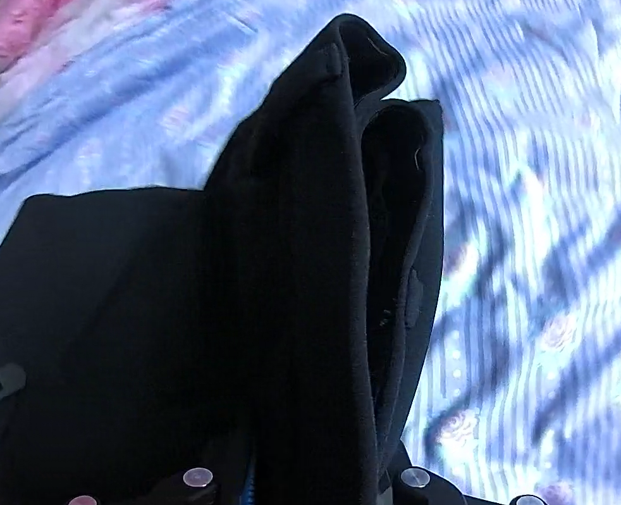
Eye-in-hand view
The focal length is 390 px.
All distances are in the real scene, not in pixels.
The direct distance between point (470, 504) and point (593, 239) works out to 16.0 centimetres.
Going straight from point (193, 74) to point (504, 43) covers 25.3 centimetres.
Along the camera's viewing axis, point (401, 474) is 7.0 centimetres out.
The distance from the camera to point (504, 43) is 22.7 centimetres.
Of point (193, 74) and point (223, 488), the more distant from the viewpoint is point (193, 74).
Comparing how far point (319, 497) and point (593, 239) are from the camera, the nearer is point (319, 497).
